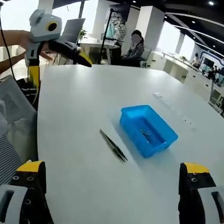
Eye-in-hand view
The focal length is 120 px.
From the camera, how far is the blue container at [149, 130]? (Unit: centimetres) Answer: Around 38.0 centimetres.
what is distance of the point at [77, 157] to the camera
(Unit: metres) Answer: Around 0.261 metres.
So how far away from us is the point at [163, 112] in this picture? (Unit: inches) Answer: Around 19.6 inches.
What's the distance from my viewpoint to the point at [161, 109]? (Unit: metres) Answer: Around 0.516 metres.
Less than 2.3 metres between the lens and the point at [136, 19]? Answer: No.
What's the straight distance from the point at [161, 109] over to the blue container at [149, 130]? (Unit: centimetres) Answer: Around 18.9 centimetres.
